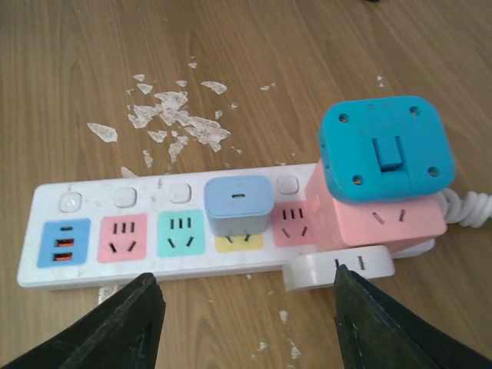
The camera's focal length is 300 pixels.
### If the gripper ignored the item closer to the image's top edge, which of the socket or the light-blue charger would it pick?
the socket

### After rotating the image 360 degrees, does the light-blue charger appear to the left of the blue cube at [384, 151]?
yes

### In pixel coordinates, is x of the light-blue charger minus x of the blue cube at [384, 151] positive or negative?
negative

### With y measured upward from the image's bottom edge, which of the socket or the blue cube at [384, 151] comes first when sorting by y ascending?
the socket

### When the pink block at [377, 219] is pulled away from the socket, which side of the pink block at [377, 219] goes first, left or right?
right

